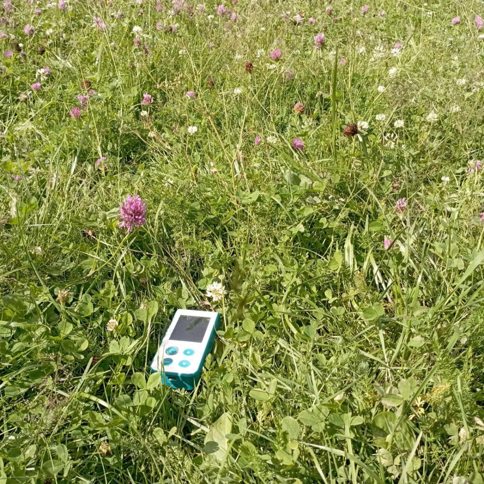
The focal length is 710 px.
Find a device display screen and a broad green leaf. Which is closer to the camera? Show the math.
Device display screen: at (190, 328), depth ~ 66.4 cm
Broad green leaf: at (218, 437), depth ~ 58.1 cm
Depths: 58.1 < 66.4
Answer: broad green leaf
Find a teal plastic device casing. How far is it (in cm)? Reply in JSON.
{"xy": [196, 374], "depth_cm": 62.5}
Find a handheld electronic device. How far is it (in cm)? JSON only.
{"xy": [186, 348], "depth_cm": 64.5}
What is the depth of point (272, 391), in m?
0.60
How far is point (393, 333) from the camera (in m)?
0.65
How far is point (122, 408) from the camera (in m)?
0.59
